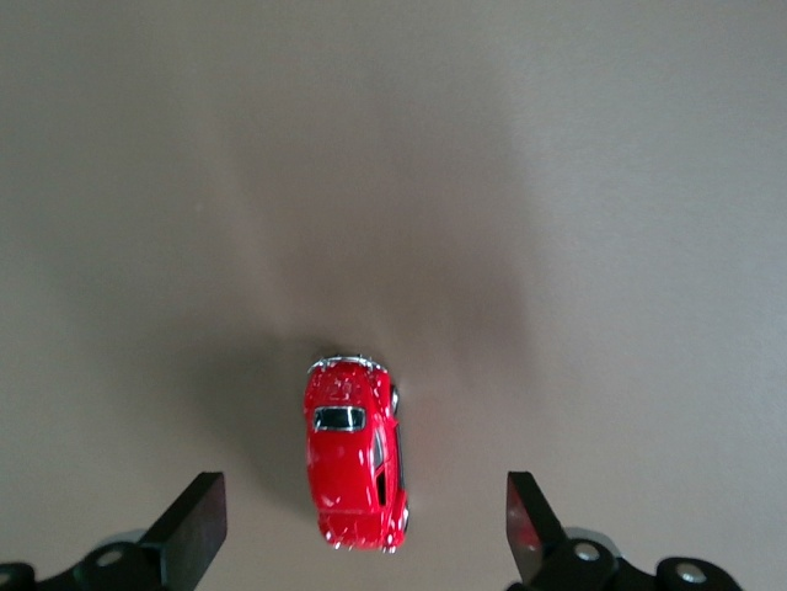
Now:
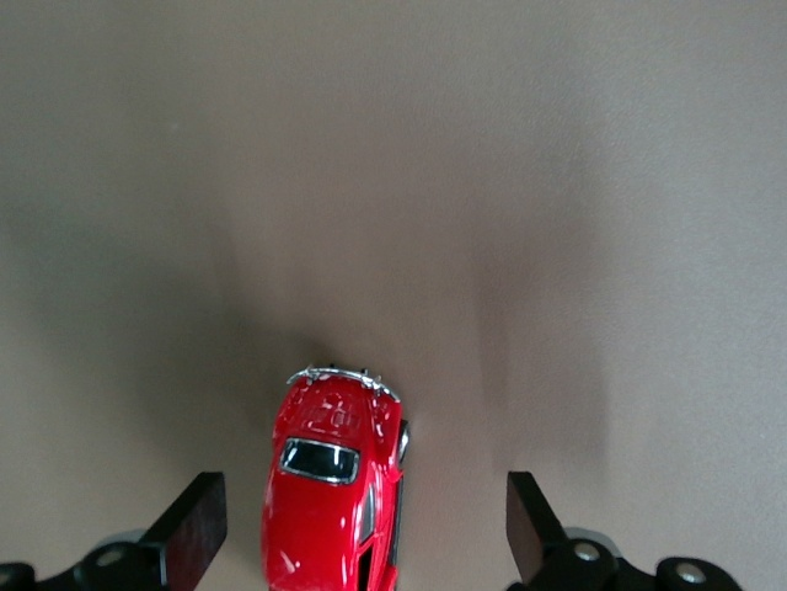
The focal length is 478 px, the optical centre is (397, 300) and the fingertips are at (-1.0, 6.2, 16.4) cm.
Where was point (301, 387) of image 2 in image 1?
[318, 373]
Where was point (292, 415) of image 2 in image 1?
[315, 393]
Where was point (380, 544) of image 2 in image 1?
[389, 470]
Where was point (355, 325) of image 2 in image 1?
[349, 322]
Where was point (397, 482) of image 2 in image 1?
[395, 427]
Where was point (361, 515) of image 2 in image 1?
[373, 451]
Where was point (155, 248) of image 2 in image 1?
[195, 290]
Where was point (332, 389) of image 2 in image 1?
[340, 371]
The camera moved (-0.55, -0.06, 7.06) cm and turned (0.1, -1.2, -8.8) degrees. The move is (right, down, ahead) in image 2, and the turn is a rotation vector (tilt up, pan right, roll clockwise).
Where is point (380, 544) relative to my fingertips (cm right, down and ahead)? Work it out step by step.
Same point in image 1: (389, 470)
Lens distortion: small
With the camera's turn undone = (389, 470) rotated by (-0.1, 1.2, 8.8) degrees = (373, 468)
Shift in y = 468 − 544 = -76 px
Pixels from centre = 468 − 300 = 168 px
Depth = (focal length × move down − pixels from centre × move ahead) / shift = (478 × (-0.06) − 168 × 7.06) / (-76) = (-28.68 − 1186.08) / (-76) = -1214.76 / (-76) = 16.0 cm
Right of the camera = (x − centre x) × depth / focal length = (380 − 397) × 16.0 / 478 = -0.6 cm
Down from the camera = (y − centre y) × depth / focal length = (544 − 300) × 16.0 / 478 = 8.2 cm
Offset = (right, down, depth) − fingertips = (-0.6, 8.2, 16.0) − (-1.0, 6.2, 16.4) = (0.4, 2.0, -0.4) cm
Would closing now pinch that exact spot? no
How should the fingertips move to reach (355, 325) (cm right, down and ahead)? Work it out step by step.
Same point in image 1: (349, 322)
Lens distortion: small
With the camera's turn undone = (349, 322) rotated by (-0.1, 1.2, 8.8) degrees = (356, 316)
Shift in y = 316 − 325 = -9 px, too small to triangulate
Depth ≈ 16.5 cm
Right of the camera = (x − centre x) × depth / focal length = (355 − 397) × 16.5 / 478 = -1.4 cm
Down from the camera = (y − centre y) × depth / focal length = (325 − 300) × 16.5 / 478 = 0.9 cm
Offset = (right, down, depth) − fingertips = (-1.4, 0.9, 16.5) − (-1.0, 6.2, 16.4) = (-0.4, -5.3, 0.1) cm
Would closing now pinch that exact spot? no
